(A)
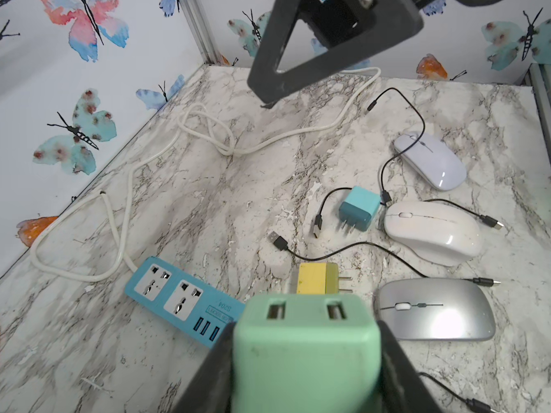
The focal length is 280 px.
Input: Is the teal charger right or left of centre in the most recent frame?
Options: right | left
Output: right
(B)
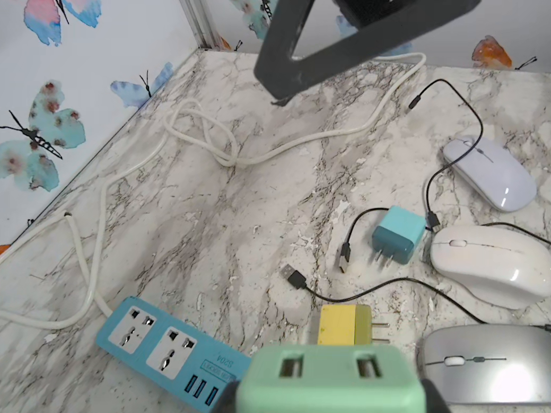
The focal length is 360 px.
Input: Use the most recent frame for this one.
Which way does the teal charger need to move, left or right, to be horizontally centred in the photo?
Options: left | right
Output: left
